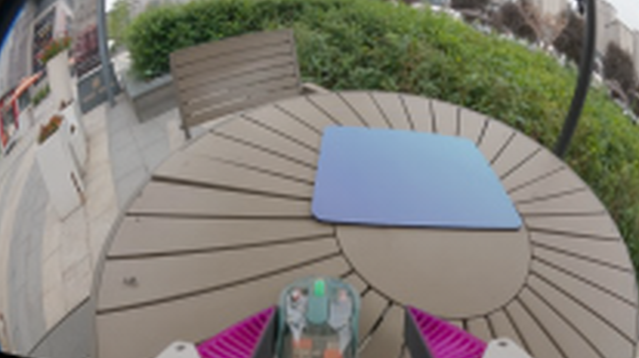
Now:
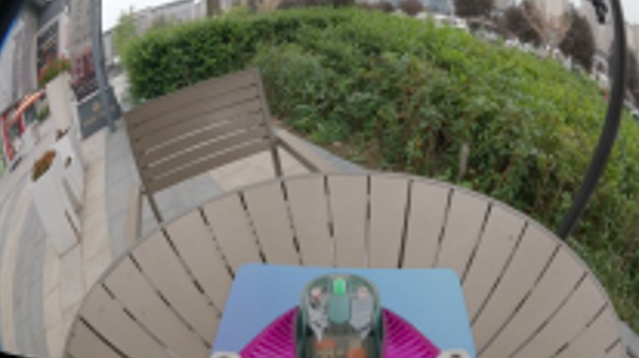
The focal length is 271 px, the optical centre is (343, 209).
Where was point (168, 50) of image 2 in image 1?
[177, 25]
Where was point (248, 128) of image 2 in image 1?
[280, 77]
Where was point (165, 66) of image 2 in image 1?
[172, 40]
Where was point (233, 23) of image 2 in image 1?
[239, 1]
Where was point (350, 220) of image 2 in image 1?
[393, 114]
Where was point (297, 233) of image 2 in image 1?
[358, 116]
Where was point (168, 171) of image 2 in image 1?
[204, 109]
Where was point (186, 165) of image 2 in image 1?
[222, 104]
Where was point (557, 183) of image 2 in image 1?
hidden
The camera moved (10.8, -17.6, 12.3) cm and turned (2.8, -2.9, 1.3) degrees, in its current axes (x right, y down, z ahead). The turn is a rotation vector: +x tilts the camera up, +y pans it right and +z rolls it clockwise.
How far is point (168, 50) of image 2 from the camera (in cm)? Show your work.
Same point in image 1: (177, 25)
Lens distortion: too large to triangulate
Estimated depth: about 206.2 cm
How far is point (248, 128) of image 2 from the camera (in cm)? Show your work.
Same point in image 1: (280, 77)
Lens distortion: too large to triangulate
Estimated depth: about 82.0 cm
